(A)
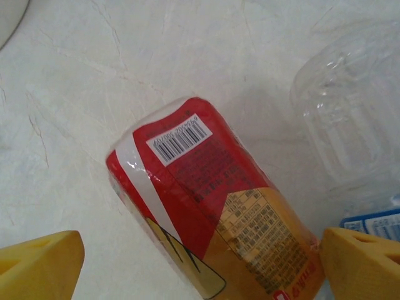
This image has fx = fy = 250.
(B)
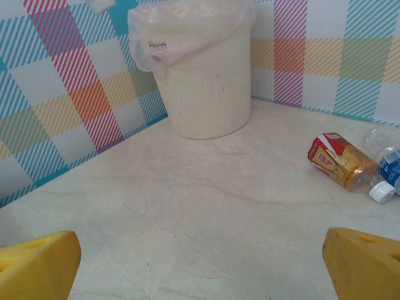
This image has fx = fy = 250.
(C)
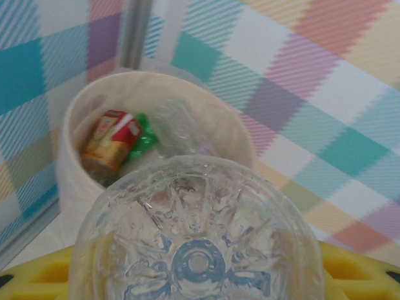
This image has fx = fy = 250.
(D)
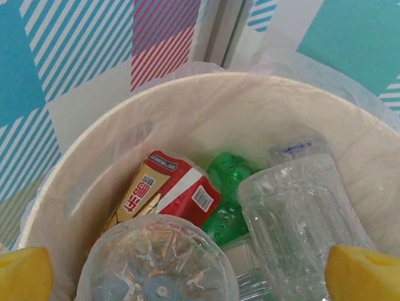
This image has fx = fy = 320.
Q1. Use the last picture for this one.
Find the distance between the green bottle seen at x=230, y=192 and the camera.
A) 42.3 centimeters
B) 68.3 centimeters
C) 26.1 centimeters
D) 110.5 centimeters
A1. C

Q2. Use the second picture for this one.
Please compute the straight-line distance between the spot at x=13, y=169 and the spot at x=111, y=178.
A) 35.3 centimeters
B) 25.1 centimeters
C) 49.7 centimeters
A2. B

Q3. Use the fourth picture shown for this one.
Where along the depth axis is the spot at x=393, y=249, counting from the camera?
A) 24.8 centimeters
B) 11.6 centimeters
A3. A

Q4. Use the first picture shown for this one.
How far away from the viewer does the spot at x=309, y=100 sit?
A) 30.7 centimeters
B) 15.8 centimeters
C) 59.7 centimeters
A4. B

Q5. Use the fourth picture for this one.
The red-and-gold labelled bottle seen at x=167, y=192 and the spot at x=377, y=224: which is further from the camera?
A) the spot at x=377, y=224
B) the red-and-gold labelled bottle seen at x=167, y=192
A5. A

